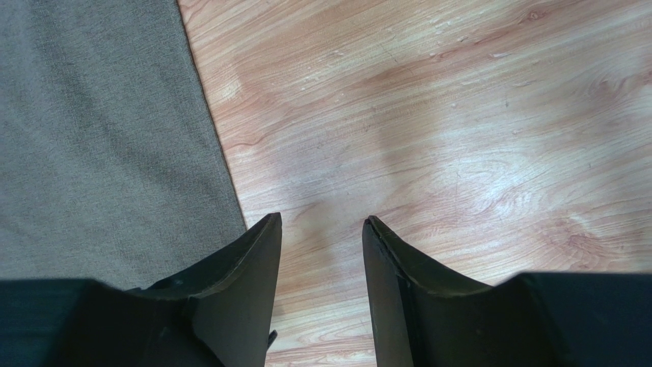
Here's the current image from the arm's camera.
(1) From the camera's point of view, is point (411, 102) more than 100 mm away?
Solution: yes
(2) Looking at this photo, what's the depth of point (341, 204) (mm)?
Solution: 250 mm
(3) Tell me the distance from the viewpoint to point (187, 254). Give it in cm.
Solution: 30.2 cm
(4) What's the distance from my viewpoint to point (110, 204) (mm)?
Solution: 317 mm
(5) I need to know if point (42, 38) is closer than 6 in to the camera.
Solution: no
